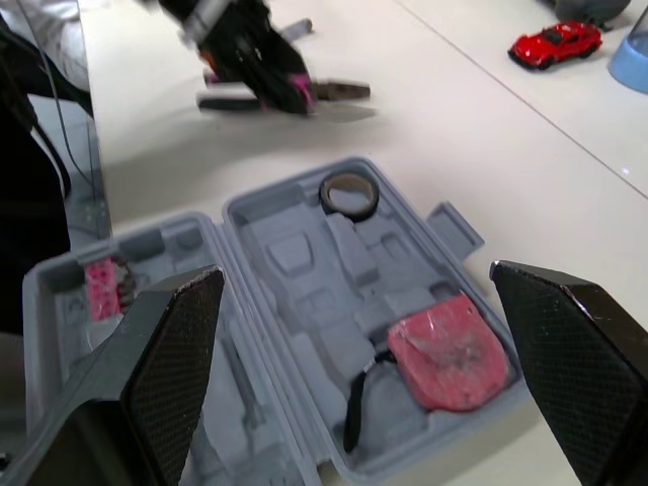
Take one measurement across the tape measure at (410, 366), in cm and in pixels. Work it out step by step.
Physical size ~ 4.7 cm
Edge pixels: (394, 326), (428, 410)
Size in pixels = sqrt((428 - 394)**2 + (410 - 326)**2) = 91 px
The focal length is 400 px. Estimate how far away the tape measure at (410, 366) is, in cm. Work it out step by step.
Depth = focal length * physical size / size in pixels = 400 * 4.7 / 91 = 20.7 cm
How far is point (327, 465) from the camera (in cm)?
19.2
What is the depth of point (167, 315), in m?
0.069
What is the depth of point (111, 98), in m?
0.405
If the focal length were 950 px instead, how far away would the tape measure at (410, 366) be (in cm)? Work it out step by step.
Depth = focal length * physical size / size in pixels = 950 * 4.7 / 91 = 49.1 cm
